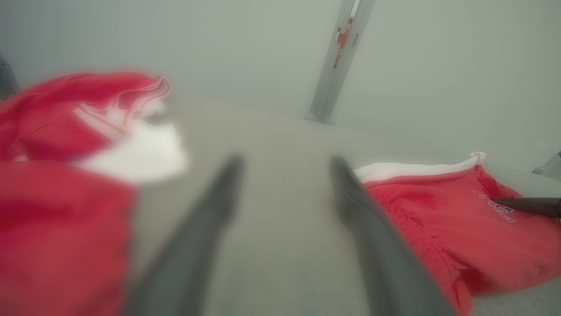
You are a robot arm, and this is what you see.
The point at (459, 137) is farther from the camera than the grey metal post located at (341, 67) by 12 cm.
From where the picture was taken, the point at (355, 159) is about 29 cm away.
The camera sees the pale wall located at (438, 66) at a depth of 61 cm.
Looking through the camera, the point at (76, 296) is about 10 cm away.
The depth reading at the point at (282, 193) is 22 cm.
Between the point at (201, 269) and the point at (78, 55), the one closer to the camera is the point at (201, 269).
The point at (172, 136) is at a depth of 23 cm.
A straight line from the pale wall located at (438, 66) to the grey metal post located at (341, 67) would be 28 cm long.
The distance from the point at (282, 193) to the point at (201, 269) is 16 cm.
